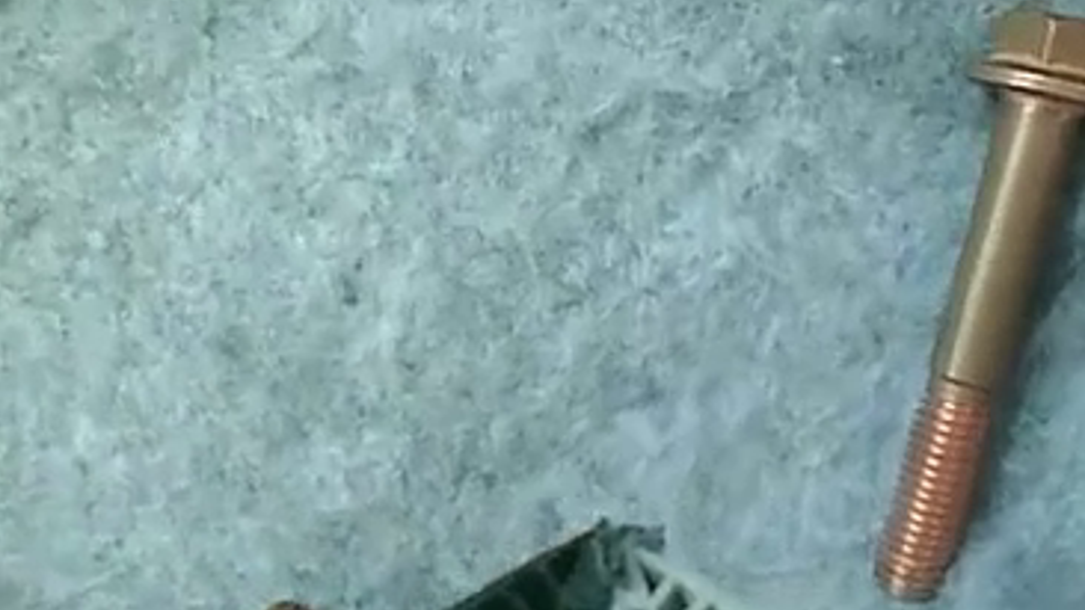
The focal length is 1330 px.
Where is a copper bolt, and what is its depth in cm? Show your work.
Pixel: (1047, 66)
Opposite edges: (956, 552), (1062, 15)
Size in the image = sqrt((1062 - 956)^2 + (552 - 15)^2) = 547 px
Real size ≈ 6.7 cm
Depth = focal length * real size / size in the image = 1330 * 6.7 / 547 = 16.3 cm
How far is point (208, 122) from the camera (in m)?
0.191
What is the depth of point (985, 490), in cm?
17.4
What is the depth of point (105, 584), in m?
0.200
